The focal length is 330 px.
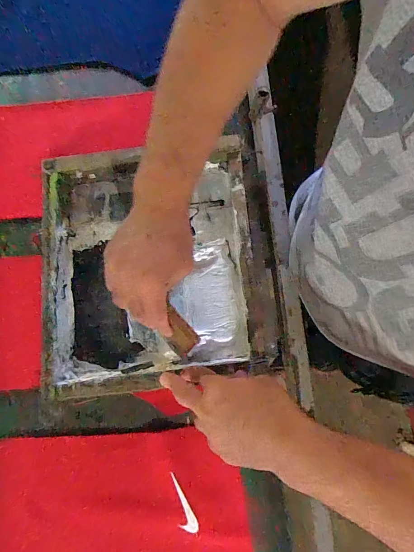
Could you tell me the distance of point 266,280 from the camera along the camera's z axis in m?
0.496

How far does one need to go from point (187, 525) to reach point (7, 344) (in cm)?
36.6

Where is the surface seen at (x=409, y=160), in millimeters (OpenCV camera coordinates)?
(141, -81, 228)

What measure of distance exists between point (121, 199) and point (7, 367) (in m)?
0.308

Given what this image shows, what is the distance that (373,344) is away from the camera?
0.344 metres

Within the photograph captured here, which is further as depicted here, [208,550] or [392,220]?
[208,550]

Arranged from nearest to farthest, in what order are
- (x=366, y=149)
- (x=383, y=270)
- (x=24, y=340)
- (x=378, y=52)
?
(x=378, y=52), (x=366, y=149), (x=383, y=270), (x=24, y=340)

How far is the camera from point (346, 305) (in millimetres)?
349

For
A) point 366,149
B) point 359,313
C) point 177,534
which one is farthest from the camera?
point 177,534

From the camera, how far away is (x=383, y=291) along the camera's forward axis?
30.1 centimetres

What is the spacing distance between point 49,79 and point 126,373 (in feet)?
1.660

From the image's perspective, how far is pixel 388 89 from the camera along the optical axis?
225 mm

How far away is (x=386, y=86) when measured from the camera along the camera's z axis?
0.225m

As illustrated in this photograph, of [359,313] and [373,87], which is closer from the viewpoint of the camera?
[373,87]

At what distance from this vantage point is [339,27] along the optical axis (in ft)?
1.026

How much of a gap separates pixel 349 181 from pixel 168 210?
175 mm

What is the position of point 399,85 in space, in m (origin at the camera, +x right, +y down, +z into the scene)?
(0.128, -0.127, 0.217)

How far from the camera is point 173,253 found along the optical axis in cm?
33.9

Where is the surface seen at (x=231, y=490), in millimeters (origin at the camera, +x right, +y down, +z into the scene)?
(34, 303, 460)

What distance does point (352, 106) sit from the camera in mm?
257

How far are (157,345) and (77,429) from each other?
0.535 feet

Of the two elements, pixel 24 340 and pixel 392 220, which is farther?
pixel 24 340

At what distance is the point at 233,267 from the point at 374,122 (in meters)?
0.278
